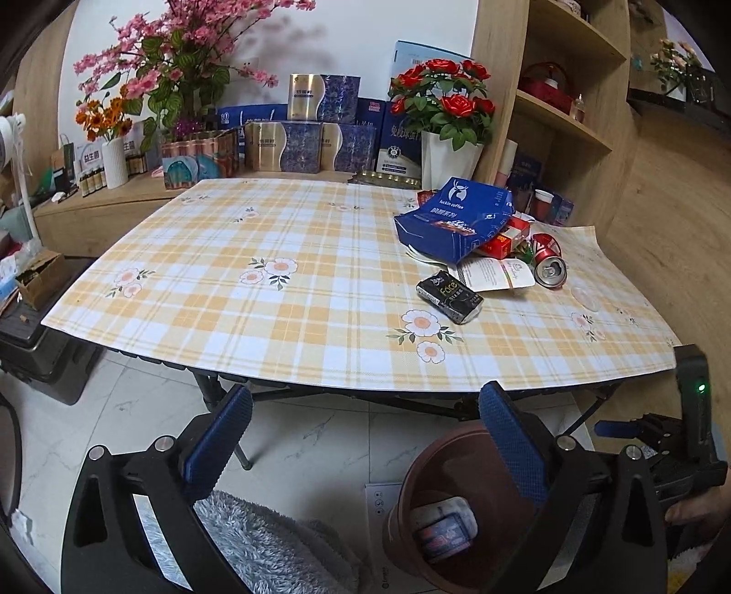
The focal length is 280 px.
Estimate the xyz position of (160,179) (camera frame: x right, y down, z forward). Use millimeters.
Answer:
(-723, -444, 737)

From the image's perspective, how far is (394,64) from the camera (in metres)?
0.670

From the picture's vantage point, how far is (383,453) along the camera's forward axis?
632mm

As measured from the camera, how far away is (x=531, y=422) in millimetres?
74

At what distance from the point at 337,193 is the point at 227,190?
0.248 meters

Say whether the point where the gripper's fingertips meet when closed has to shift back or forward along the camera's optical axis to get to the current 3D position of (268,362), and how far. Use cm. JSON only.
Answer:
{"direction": "forward", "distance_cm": 8.6}

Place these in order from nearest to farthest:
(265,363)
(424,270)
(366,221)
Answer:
(265,363)
(424,270)
(366,221)

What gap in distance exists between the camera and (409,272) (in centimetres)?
35.2

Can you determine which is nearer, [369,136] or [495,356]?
[495,356]

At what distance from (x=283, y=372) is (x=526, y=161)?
1107mm

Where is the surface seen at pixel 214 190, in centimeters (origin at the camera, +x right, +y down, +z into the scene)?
(-33.1, -25.1, 52.6)

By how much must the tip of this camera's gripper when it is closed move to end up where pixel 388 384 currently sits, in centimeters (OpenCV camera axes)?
(2.0, 2.9, 8.6)

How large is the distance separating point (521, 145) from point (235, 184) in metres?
1.027

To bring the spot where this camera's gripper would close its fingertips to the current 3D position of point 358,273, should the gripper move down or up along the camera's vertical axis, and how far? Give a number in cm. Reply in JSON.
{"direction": "up", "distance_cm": 7.1}

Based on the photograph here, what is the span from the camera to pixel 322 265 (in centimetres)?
33.7

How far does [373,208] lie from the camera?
0.522 meters

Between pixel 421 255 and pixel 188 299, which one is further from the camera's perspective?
pixel 421 255

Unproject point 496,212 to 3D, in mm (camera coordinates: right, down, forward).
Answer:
(189, -129, 352)

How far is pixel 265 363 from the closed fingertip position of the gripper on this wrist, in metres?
0.116

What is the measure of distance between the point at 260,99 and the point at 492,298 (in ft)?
3.418

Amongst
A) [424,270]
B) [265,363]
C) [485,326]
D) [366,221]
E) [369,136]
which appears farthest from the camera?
[369,136]

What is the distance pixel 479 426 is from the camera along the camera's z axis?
0.366 metres

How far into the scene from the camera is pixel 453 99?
19.56 inches

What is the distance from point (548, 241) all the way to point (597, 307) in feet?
0.498

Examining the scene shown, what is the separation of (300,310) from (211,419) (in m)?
0.197

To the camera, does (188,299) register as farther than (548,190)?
No

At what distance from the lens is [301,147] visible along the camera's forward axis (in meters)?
0.748
